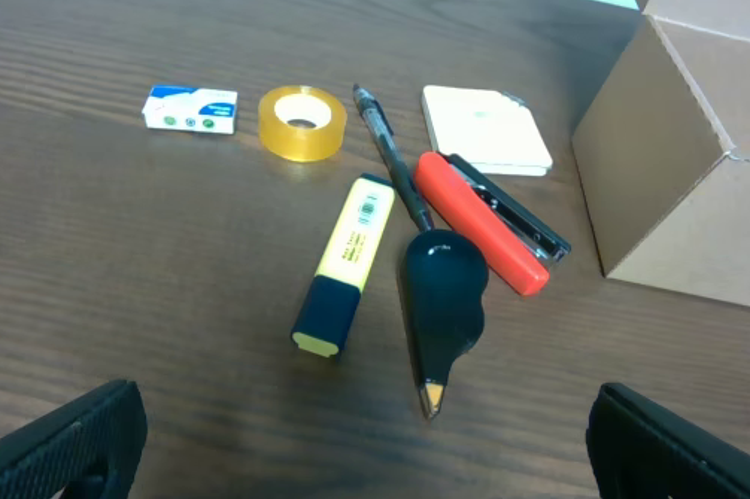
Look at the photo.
Query: Give the depth of the yellow highlighter relative to the camera. Answer in centimeters. Round it.
Result: Maybe 22 cm.
Query: Give the depth of the white eraser near (182, 109) relative to the camera. Answer in centimeters. Round it.
Result: Maybe 29 cm.
Query: Give the depth of the yellow tape roll relative to the camera. Answer in centimeters. Round it.
Result: Maybe 31 cm.
Query: 1 cm wide hole, the yellow highlighter pass or not
Result: nope
